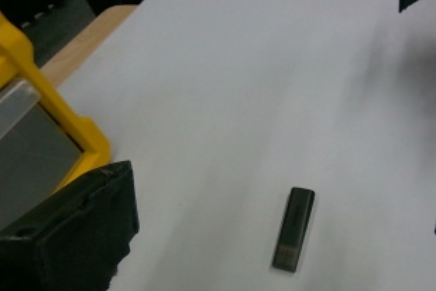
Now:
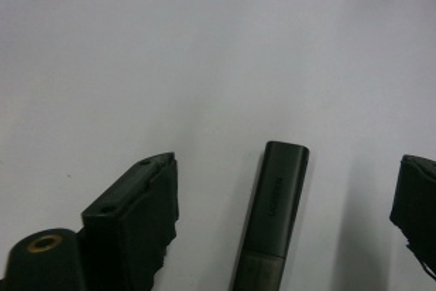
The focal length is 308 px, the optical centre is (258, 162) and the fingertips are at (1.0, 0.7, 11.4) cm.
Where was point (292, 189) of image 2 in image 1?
[305, 212]
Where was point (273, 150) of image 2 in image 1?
[294, 192]
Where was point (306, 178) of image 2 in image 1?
[313, 208]
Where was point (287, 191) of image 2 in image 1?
[302, 213]
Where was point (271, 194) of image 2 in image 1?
[293, 215]
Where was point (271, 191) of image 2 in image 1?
[293, 213]
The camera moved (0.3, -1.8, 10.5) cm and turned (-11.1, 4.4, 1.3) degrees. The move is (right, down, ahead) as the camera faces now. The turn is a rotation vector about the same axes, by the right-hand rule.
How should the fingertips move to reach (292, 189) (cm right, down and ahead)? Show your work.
In image 1: (305, 212)
Lens distortion: small
With the camera's turn undone = (305, 212) rotated by (11.1, -4.4, -1.3) degrees = (281, 151)
Parallax in y = 151 - 189 = -38 px
Pixels from centre = 151 - 162 = -11 px
Depth = (focal length × move down - pixels from centre × move ahead) / parallax = (308 × (-1.8) - (-11) × 10.5) / (-38) = (-554.4 - (-115.5)) / (-38) = -438.9 / (-38) = 11.5 cm
Right of the camera = (x - centre x) × depth / focal length = (292 - 258) × 11.5 / 308 = 1.3 cm
Down from the camera = (y - centre y) × depth / focal length = (189 - 162) × 11.5 / 308 = 1.0 cm
Offset = (right, down, depth) - fingertips = (1.3, 1.0, 11.5) - (1.0, 0.7, 11.4) = (0.3, 0.3, 0.1) cm
Is that point where the fingertips would close? yes
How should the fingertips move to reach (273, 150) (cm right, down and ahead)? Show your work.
In image 1: (294, 192)
Lens distortion: small
With the camera's turn undone = (294, 192) rotated by (11.1, -4.4, -1.3) degrees = (270, 132)
Parallax in y = 132 - 150 = -18 px
Pixels from centre = 132 - 162 = -30 px
Depth = (focal length × move down - pixels from centre × move ahead) / parallax = (308 × (-1.8) - (-30) × 10.5) / (-18) = (-554.4 - (-315)) / (-18) = -239.4 / (-18) = 13.3 cm
Right of the camera = (x - centre x) × depth / focal length = (273 - 258) × 13.3 / 308 = 0.6 cm
Down from the camera = (y - centre y) × depth / focal length = (150 - 162) × 13.3 / 308 = -0.5 cm
Offset = (right, down, depth) - fingertips = (0.6, -0.5, 13.3) - (1.0, 0.7, 11.4) = (-0.4, -1.2, 1.9) cm
Is that point where the fingertips would close? no
